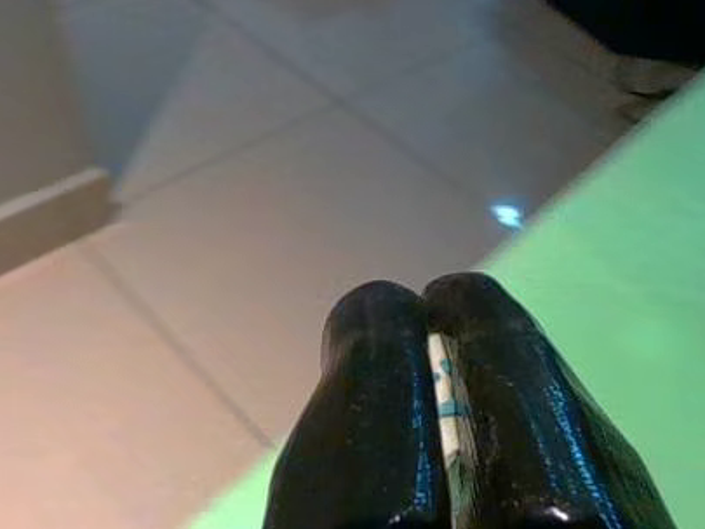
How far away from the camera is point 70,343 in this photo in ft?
2.848

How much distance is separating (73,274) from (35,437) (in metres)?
0.225

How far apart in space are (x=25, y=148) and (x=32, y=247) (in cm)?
13.9

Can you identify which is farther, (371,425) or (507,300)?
(507,300)

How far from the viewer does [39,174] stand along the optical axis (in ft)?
2.942

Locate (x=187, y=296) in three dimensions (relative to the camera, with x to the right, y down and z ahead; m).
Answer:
(-0.214, 0.042, 0.922)

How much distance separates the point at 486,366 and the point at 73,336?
2.888ft

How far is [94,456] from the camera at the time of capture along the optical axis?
2.597ft

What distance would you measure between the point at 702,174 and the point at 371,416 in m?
0.309

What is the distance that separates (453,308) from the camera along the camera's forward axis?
0.288 feet

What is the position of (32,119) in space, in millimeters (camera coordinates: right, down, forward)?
(-383, -174, 854)

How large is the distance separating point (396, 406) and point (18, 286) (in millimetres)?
954

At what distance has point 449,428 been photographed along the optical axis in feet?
0.240

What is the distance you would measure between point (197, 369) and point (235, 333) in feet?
0.219

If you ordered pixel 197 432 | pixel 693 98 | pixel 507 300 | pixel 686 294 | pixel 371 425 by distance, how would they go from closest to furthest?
pixel 371 425, pixel 507 300, pixel 686 294, pixel 693 98, pixel 197 432

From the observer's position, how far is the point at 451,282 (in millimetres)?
95

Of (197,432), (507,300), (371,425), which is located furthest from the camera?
(197,432)

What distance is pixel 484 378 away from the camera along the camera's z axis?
0.072m

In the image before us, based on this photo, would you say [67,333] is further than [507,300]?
Yes

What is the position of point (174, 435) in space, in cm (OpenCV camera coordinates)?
(-20.3, 19.7, 81.2)

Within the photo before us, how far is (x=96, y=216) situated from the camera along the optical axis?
975mm

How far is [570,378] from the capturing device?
0.073 m

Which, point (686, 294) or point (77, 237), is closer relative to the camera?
point (686, 294)
